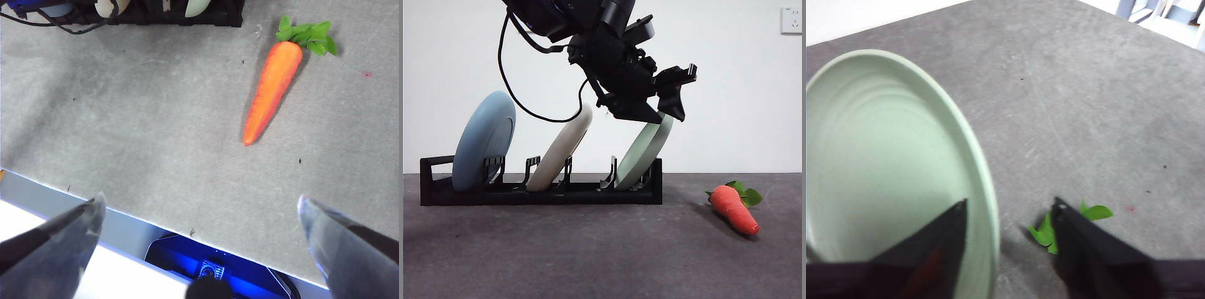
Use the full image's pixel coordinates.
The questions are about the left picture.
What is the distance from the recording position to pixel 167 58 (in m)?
0.453

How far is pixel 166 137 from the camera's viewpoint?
41.5cm

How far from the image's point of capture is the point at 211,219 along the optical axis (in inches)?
14.23

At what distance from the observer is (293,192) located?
33.8 cm

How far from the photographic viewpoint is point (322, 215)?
113 mm

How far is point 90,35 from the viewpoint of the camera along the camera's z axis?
0.527m

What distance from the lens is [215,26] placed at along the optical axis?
1.447 ft

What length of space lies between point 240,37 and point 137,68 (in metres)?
0.173

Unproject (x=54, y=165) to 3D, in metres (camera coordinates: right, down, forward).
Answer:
(-0.247, 0.029, 0.467)

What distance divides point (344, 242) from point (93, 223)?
96 mm

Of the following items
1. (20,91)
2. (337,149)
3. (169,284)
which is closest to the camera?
(337,149)

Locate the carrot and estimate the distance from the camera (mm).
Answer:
(272, 87), 350 mm

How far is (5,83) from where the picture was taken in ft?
1.882

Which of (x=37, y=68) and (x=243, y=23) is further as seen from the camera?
(x=37, y=68)

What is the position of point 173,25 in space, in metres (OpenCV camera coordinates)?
(-0.051, -0.204, 0.468)

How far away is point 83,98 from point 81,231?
431 mm

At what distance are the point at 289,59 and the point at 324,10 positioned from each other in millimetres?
109

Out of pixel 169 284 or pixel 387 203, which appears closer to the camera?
pixel 387 203
